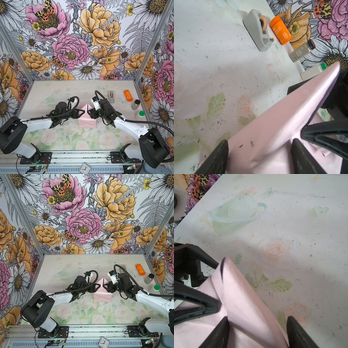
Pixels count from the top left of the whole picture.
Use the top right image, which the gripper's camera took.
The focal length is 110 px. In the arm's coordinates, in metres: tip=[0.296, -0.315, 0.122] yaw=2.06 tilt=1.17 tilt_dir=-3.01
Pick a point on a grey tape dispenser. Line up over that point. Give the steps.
Grey tape dispenser: pixel (257, 30)
Spot straight below the gripper: (259, 146)
Error right in the picture ≈ 0.052 m
Error up in the picture ≈ 0.311 m
Picture right, in the arm's axes = (cos(yaw), sin(yaw)) = (cos(2.06), sin(2.06)) = (-0.470, 0.883)
Picture up, in the arm's axes = (-sin(yaw), cos(yaw)) = (-0.883, -0.470)
Move = error right × picture right + error up × picture up = 0.052 × (-0.470, 0.883) + 0.311 × (-0.883, -0.470) = (-0.299, -0.100) m
Target = tip + move = (0.296, -0.315) + (-0.299, -0.100) = (-0.003, -0.415) m
Distance to move = √((-0.299)² + (-0.100)²) = 0.315 m
Lined up before the move (within 0.02 m)? 0.315 ≥ 0.02, so no
